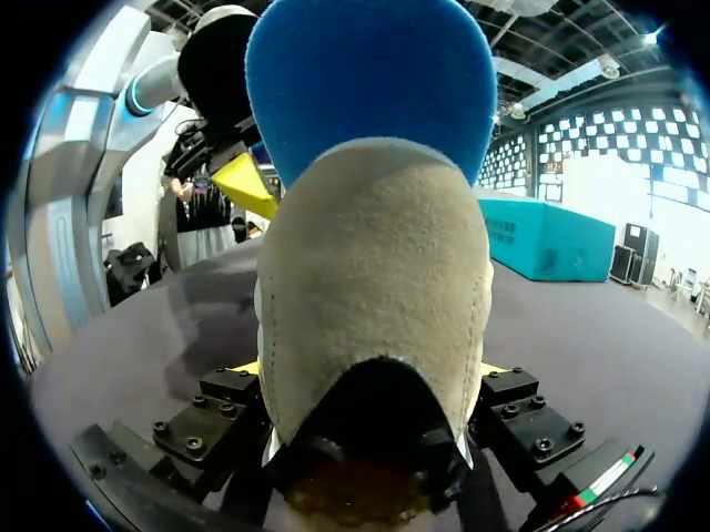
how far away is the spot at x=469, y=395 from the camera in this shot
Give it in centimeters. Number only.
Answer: 5.8
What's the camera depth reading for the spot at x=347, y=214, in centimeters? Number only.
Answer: 5.4
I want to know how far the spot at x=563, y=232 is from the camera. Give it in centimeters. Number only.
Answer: 31.7
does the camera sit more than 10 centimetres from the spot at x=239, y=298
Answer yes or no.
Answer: yes
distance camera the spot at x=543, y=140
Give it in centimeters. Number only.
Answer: 417.9
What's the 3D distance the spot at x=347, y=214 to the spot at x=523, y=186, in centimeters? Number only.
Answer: 700.6
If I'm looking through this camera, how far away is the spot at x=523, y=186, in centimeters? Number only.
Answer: 512.9
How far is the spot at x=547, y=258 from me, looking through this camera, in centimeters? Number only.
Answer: 33.3
